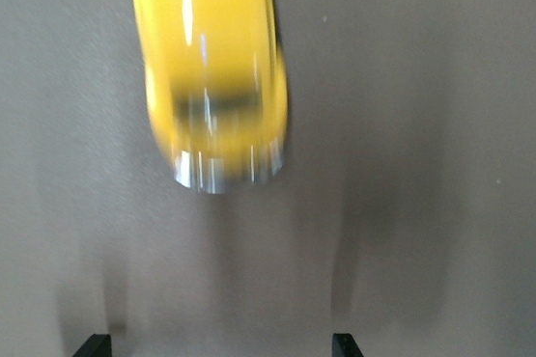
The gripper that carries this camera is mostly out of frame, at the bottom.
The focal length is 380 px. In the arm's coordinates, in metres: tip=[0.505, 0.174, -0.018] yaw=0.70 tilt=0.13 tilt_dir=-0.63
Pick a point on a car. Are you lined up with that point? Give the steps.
Car: pixel (214, 69)
Where the gripper would land: (222, 340)
Error right in the picture ≈ 0.003 m
Error up in the picture ≈ 0.110 m
Picture right, in the arm's axes = (cos(yaw), sin(yaw)) = (cos(0.70), sin(0.70)) = (0.765, 0.644)
Picture up, in the arm's axes = (-sin(yaw), cos(yaw)) = (-0.644, 0.765)
Move = error right × picture right + error up × picture up = 0.003 × (0.765, 0.644) + 0.110 × (-0.644, 0.765) = (-0.069, 0.086) m
New position = tip + move = (0.505, 0.174) + (-0.069, 0.086) = (0.436, 0.260) m
Length of the move = √((-0.069)² + 0.086²) = 0.110 m
Lined up (within 0.02 m)? 0.110 ≥ 0.02, so no
